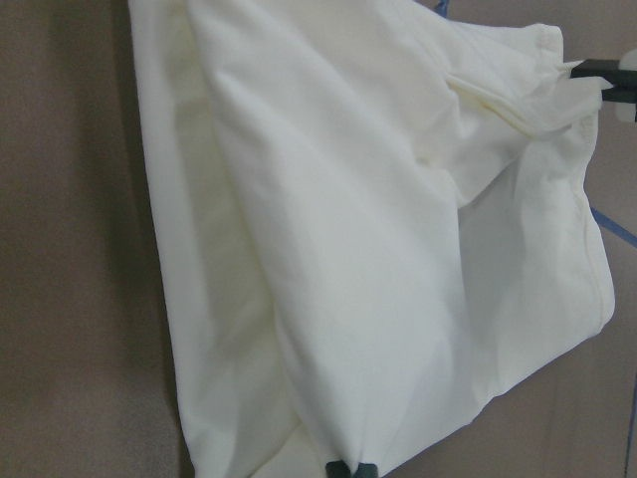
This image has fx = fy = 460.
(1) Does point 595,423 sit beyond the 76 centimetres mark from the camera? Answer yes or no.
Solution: no
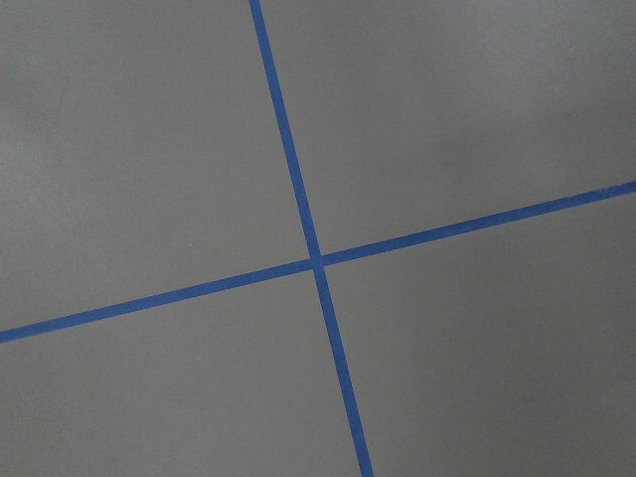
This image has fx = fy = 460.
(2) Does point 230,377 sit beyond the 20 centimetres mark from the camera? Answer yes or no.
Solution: yes
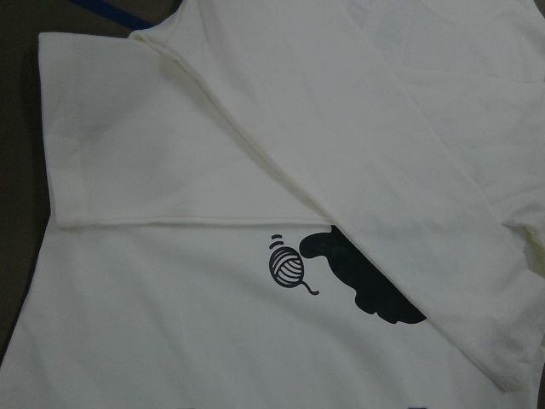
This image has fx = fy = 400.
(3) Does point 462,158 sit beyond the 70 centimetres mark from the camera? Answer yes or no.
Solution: no
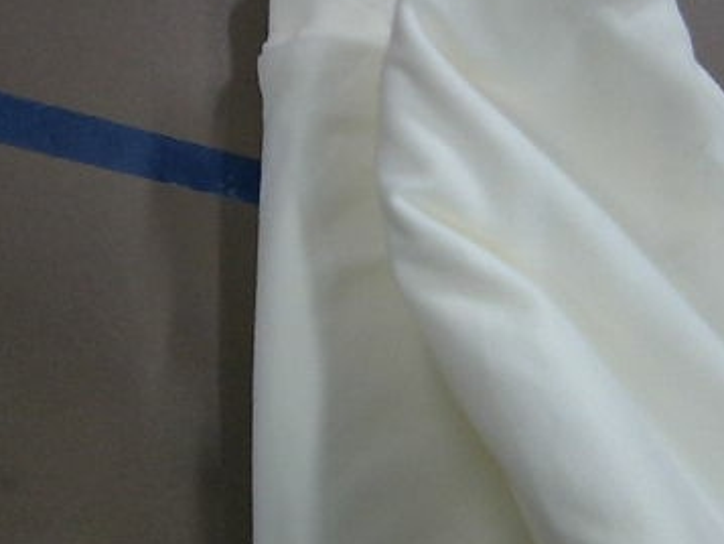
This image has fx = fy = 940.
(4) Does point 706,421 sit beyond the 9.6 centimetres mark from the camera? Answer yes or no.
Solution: yes
